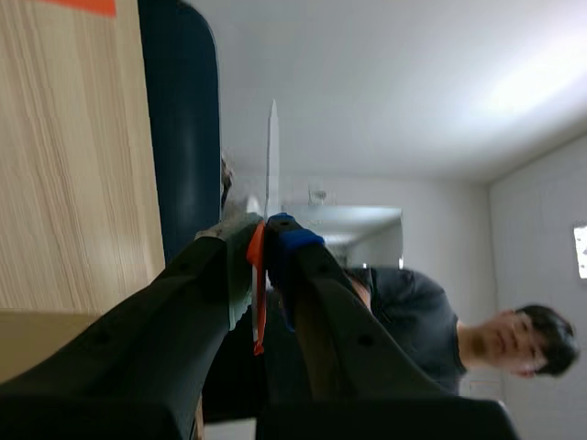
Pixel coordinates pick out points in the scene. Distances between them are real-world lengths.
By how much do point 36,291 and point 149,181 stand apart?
23.5cm

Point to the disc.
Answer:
(272, 156)

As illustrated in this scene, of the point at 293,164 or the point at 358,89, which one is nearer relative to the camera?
the point at 358,89

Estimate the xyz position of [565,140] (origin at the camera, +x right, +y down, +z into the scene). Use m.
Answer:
(1.559, -0.452, 2.074)

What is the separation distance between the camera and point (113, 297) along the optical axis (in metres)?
0.382

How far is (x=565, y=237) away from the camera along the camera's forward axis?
6.732 ft

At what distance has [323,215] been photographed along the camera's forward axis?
2834 mm

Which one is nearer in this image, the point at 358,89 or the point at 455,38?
the point at 455,38

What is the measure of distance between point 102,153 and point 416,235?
2.575 metres

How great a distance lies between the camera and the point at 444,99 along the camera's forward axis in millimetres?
1720

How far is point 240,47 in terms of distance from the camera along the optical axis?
54.63 inches

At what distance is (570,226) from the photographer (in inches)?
79.51

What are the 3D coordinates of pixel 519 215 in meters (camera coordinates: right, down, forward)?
(1.503, -0.013, 2.425)

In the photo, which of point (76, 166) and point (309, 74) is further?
point (309, 74)

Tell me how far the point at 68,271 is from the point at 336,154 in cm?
213.8

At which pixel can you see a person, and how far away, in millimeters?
(431, 322), 1020 millimeters

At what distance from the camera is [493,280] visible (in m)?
2.644

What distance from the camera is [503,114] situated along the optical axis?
1.825 m

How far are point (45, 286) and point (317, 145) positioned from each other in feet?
6.699
